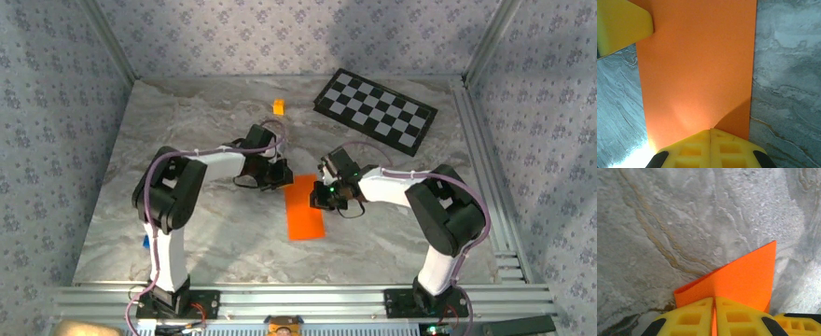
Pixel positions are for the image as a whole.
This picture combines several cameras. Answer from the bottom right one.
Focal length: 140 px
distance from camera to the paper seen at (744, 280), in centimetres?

10.7 cm

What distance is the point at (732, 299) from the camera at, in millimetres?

105 mm

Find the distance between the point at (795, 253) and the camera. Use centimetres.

15.9 cm

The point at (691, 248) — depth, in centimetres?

7.1 cm

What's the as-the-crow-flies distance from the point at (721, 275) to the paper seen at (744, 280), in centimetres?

2.6 cm

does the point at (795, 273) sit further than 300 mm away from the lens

no

